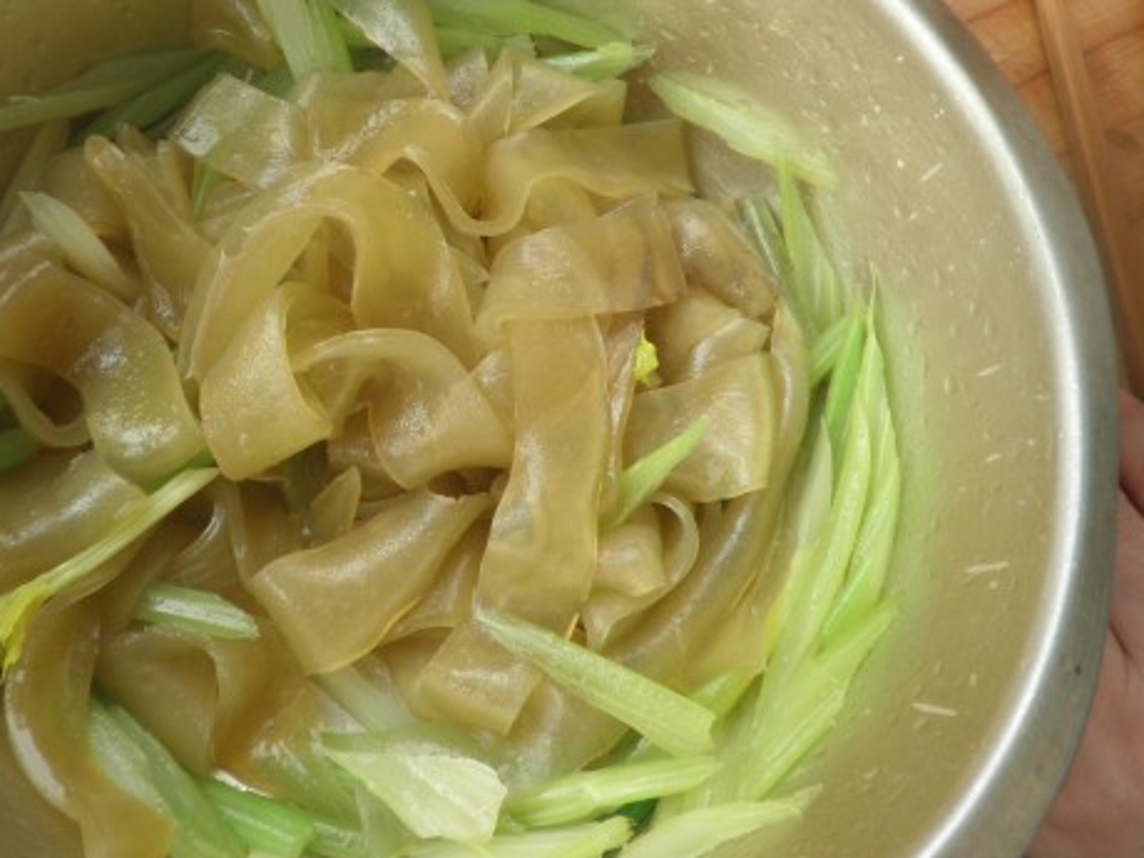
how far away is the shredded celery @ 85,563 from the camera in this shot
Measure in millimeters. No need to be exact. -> 354
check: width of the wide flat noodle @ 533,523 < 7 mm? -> No.
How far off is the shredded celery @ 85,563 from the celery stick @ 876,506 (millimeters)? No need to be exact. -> 134
